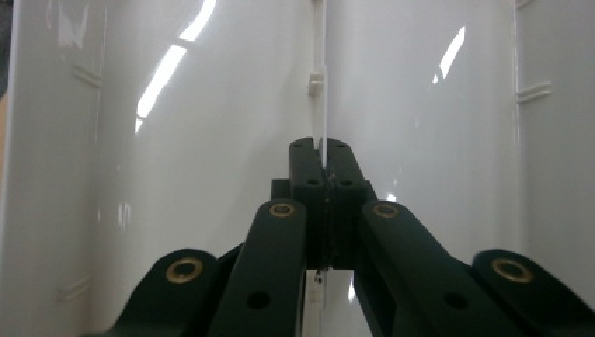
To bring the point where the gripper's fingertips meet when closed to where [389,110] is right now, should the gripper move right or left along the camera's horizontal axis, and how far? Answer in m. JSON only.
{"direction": "right", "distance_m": 0.049}

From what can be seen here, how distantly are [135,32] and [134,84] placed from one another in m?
0.030

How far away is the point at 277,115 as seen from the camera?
17.4 cm

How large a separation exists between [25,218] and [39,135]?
32 mm

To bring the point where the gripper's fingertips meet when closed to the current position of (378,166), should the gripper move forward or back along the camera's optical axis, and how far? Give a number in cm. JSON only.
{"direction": "forward", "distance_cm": 6.7}

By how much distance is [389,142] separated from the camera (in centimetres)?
17.6

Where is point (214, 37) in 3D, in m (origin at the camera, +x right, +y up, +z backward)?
(-0.048, 0.075, -0.174)

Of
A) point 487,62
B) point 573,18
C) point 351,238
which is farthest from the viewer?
point 487,62

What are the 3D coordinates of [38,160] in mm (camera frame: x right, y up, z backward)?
(-102, 3, -119)

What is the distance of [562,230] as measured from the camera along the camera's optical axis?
160 mm

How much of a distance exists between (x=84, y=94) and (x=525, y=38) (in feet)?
0.819

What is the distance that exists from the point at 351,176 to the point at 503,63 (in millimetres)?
156

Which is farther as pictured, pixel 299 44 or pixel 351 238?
pixel 299 44

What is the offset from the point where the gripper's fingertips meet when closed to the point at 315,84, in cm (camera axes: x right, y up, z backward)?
(0.5, 4.1, -6.0)

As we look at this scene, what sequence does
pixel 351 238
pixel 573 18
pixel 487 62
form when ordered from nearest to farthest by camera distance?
1. pixel 351 238
2. pixel 573 18
3. pixel 487 62

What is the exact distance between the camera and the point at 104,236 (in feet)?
0.540

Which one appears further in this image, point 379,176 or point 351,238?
point 379,176

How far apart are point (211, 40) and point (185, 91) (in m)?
0.033

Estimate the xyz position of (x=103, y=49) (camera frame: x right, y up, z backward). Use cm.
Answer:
(-10.9, 6.6, -16.9)

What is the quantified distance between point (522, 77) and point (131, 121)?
229mm

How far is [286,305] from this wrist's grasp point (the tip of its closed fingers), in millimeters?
63

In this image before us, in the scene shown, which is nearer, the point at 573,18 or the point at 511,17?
the point at 573,18

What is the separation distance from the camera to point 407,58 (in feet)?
0.589

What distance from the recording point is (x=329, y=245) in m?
0.089

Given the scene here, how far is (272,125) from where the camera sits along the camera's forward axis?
0.568 ft

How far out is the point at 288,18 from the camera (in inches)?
6.95

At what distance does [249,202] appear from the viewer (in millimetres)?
171
